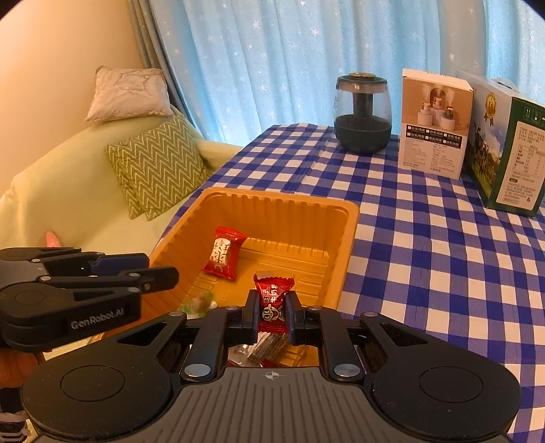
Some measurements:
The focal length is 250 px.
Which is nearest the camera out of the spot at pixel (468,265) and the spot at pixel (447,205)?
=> That would be the spot at pixel (468,265).
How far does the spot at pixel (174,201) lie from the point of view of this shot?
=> About 1080 millimetres.
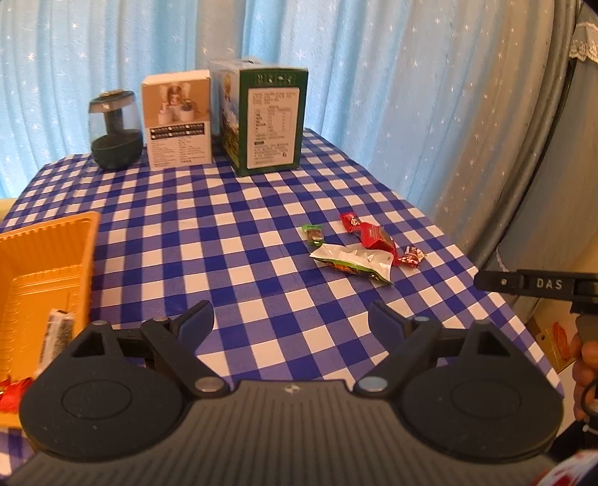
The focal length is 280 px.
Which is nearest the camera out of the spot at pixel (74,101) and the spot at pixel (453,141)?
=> That would be the spot at pixel (74,101).
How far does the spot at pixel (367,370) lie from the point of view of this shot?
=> About 254 millimetres.
